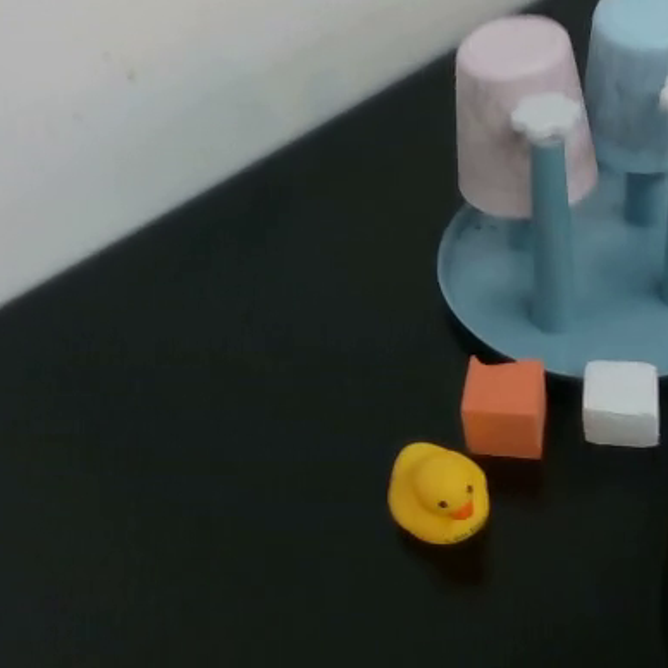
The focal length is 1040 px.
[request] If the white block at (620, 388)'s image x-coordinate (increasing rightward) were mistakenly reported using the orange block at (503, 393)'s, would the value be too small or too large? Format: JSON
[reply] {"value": "too small"}
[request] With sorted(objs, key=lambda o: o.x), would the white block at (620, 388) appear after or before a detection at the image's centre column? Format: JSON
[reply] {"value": "after"}
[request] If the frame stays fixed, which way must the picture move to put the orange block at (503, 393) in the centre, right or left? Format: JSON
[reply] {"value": "left"}
